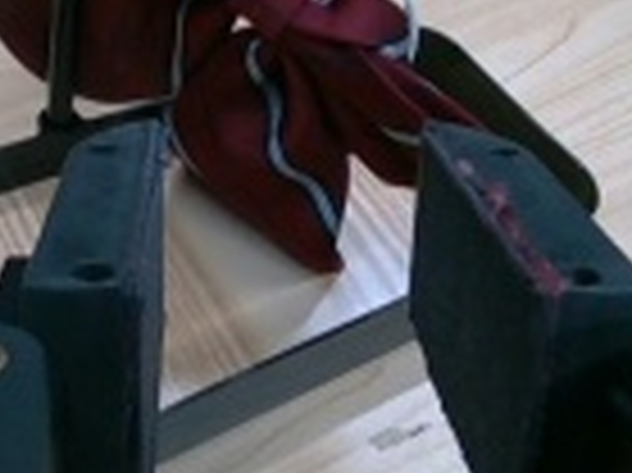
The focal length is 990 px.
**Question:** Could you estimate how far the spot at pixel (x=215, y=175) is from the camera?
a: 27.8 centimeters
b: 17.1 centimeters
**Answer:** a

**Question:** How long would a straight line from the spot at pixel (x=288, y=443) to the spot at pixel (x=215, y=175) be?
a: 7.7 centimeters
b: 16.4 centimeters
**Answer:** a

**Question:** Camera distance of the spot at pixel (x=288, y=443)?
a: 13.8 centimeters
b: 55.8 centimeters
c: 27.8 centimeters
**Answer:** c

**Question:** From this vantage point, how far off is the spot at pixel (x=261, y=138)?
a: 11.4 centimeters
b: 26.5 centimeters
c: 17.4 centimeters
**Answer:** b

